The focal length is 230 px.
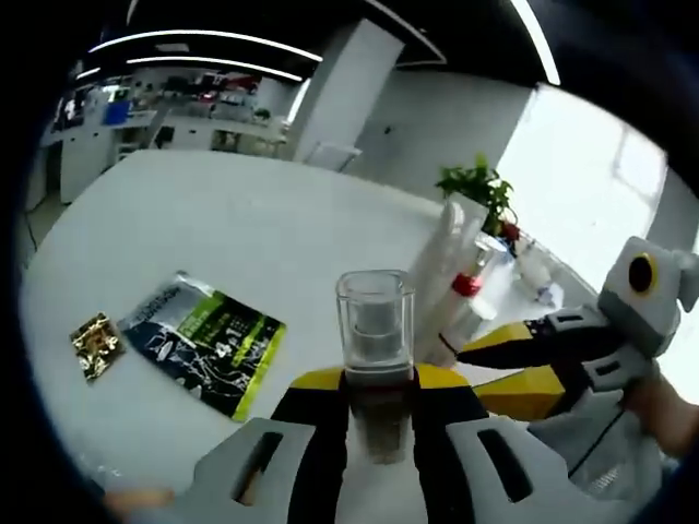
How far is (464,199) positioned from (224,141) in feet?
14.085

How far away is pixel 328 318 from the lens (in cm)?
26.6

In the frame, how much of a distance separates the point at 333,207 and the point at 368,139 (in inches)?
119.99

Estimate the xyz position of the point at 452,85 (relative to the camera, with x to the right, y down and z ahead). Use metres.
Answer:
(1.061, -2.405, 2.210)

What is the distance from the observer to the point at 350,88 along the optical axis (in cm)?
208.0

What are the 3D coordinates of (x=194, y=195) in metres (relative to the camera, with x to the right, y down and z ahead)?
(-0.374, -0.152, 0.364)

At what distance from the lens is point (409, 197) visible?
4.220 feet

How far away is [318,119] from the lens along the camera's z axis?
85.85 inches

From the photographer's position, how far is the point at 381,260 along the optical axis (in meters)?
0.451

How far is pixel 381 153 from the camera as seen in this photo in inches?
117.90

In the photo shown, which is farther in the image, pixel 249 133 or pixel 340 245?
pixel 249 133

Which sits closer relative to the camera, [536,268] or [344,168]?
[536,268]

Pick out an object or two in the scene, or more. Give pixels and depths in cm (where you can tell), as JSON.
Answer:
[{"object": "white table", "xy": [218, 218], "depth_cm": 33.7}, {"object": "white tube", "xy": [446, 252], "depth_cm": 13.4}, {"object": "potted plant", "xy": [481, 186], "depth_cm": 87.3}, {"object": "red-collared bottle", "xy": [470, 286], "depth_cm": 17.8}, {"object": "small gold packet", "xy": [96, 344]}, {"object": "small bottle", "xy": [376, 317], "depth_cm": 7.8}]

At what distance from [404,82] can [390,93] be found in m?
0.289

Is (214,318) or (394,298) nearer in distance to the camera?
(394,298)

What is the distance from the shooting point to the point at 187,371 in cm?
13.2

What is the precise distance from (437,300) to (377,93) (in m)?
3.081

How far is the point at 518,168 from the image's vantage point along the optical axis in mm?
1922
